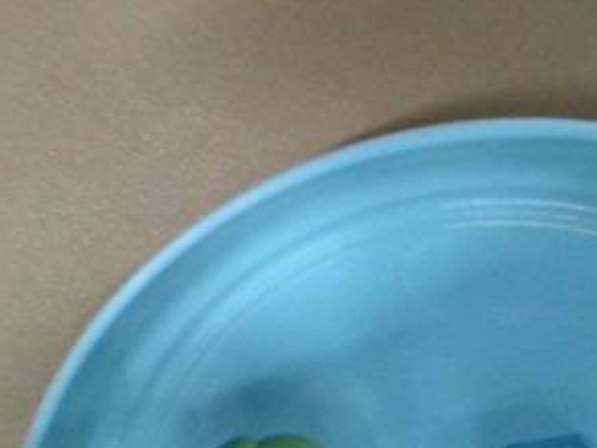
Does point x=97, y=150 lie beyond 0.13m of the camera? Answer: yes
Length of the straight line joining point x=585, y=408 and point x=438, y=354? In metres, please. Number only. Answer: 0.032
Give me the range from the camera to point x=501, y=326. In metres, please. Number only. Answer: 0.161
